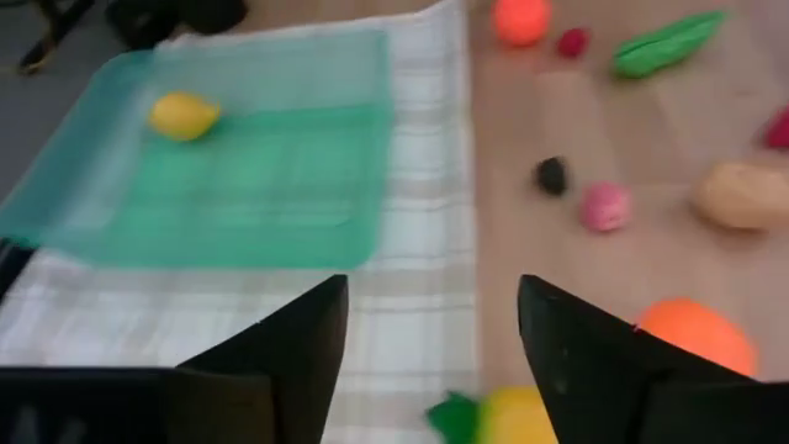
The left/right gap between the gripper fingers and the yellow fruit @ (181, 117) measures 0.19 m to the left.
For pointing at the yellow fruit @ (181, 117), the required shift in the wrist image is up.
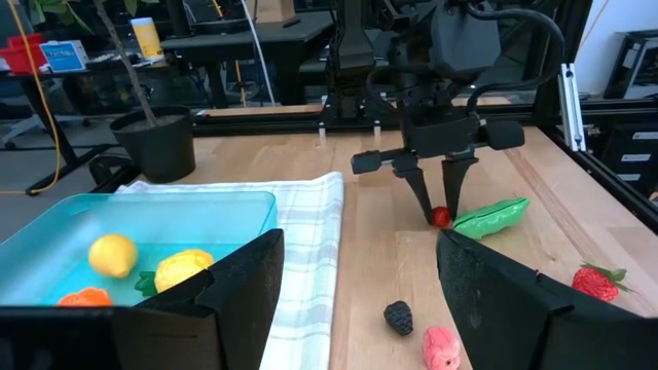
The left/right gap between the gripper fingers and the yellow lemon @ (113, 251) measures 0.23 m to the left.
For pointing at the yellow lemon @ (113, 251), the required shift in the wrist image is down.
